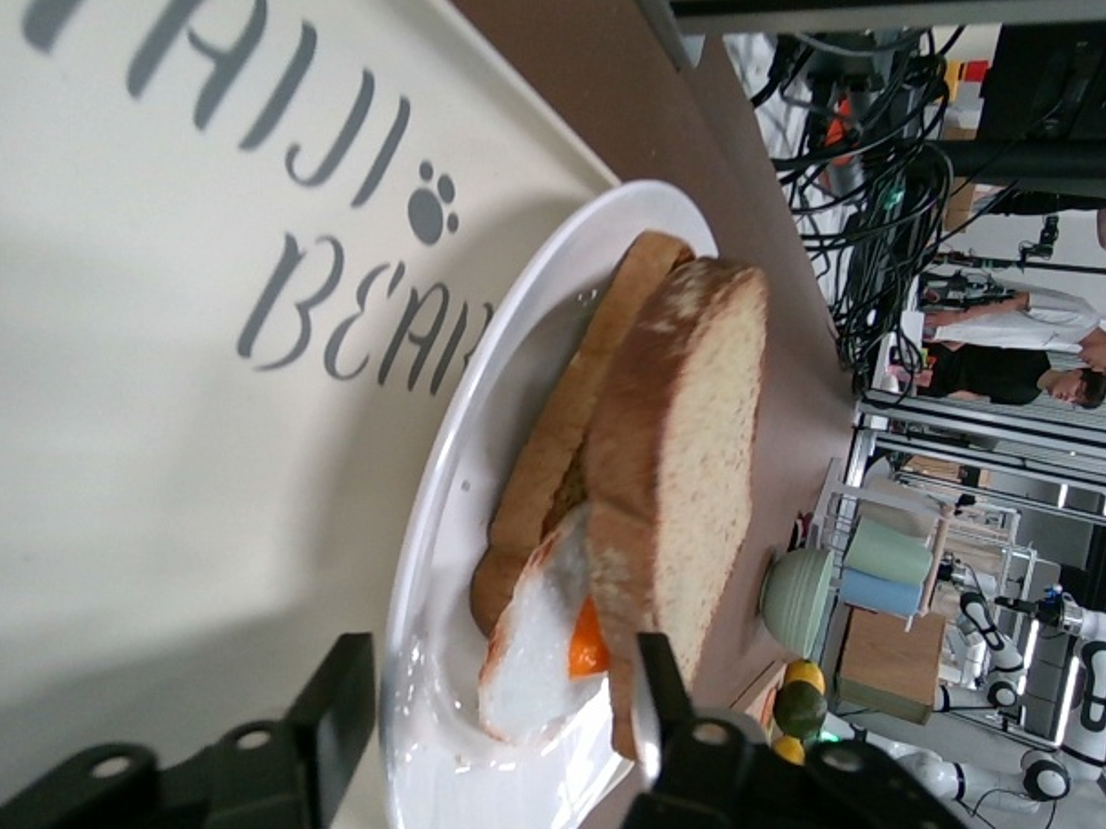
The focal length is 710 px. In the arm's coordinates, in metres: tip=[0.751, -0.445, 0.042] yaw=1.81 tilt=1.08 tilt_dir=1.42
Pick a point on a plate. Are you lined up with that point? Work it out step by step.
Plate: pixel (452, 775)
Where the gripper would land if lowered straight down: (374, 608)
Offset right in the image: about 0.010 m
Offset up in the image: about -0.069 m
Image right, in the arm's axes = (cos(yaw), sin(yaw)) = (cos(1.81), sin(1.81)) = (-0.237, 0.972)
Image up, in the arm's axes = (-sin(yaw), cos(yaw)) = (-0.972, -0.237)
Move = offset right * image right + offset up * image up = 0.010 * (-0.237, 0.972) + (-0.069) * (-0.972, -0.237) = (0.065, 0.026) m
Goal = tip + move = (0.751, -0.445) + (0.065, 0.026) = (0.816, -0.419) m
Length of the move = sqrt(0.065^2 + 0.026^2) = 0.070 m
Lined up (within 0.02 m)? 0.070 >= 0.02, so no
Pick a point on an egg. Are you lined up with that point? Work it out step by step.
Egg: pixel (545, 664)
Where the gripper would land if lowered straight down: (374, 608)
Offset right in the image: about 0.040 m
Offset up in the image: about -0.042 m
Image right, in the arm's axes = (cos(yaw), sin(yaw)) = (cos(1.81), sin(1.81)) = (-0.237, 0.972)
Image up, in the arm's axes = (-sin(yaw), cos(yaw)) = (-0.972, -0.237)
Move = offset right * image right + offset up * image up = 0.040 * (-0.237, 0.972) + (-0.042) * (-0.972, -0.237) = (0.031, 0.049) m
Goal = tip + move = (0.751, -0.445) + (0.031, 0.049) = (0.782, -0.396) m
Length of the move = sqrt(0.031^2 + 0.049^2) = 0.058 m
Lined up (within 0.02 m)? 0.058 >= 0.02, so no
